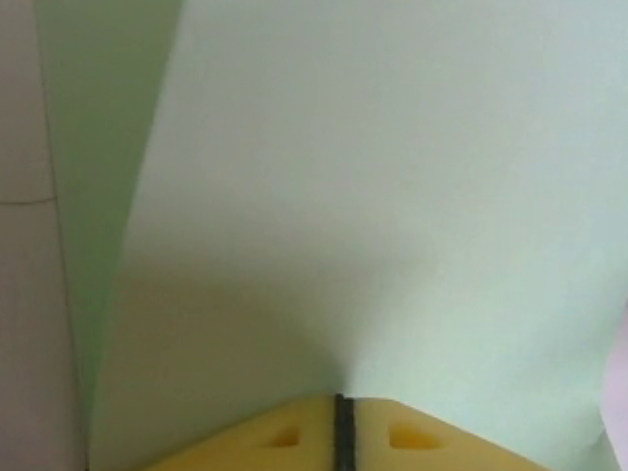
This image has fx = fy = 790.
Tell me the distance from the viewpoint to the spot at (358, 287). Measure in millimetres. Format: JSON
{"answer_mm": 90}
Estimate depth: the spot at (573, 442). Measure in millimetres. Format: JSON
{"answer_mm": 133}
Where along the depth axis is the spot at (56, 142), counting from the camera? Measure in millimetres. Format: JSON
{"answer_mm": 66}
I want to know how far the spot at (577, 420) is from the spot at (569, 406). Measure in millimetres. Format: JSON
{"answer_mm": 4}
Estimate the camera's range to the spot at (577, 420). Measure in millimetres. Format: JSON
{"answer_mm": 132}
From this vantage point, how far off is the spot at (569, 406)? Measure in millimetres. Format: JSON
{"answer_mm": 130}
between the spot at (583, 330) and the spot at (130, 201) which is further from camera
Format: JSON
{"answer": "spot at (583, 330)"}
